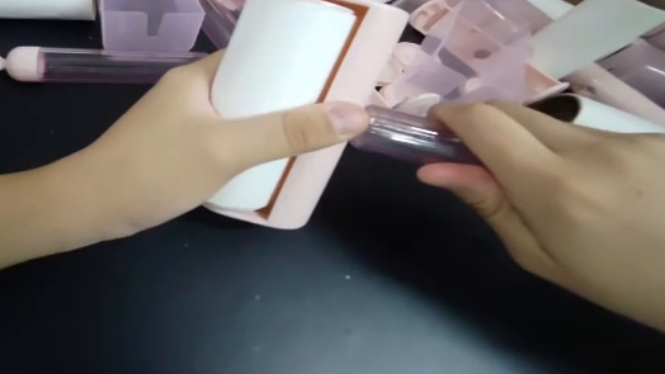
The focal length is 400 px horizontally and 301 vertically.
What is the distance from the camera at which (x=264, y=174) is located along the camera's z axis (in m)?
0.158

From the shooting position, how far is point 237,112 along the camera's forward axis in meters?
0.139

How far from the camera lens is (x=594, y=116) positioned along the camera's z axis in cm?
27.3

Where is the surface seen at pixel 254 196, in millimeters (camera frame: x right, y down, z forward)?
(-30, 6, 163)

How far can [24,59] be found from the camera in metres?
0.155

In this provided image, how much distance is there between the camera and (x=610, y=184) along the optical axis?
142 millimetres

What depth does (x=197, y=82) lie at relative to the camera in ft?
0.445

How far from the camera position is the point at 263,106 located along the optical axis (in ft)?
0.456

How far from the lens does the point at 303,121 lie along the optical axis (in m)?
0.127

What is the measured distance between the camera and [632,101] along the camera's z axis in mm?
331
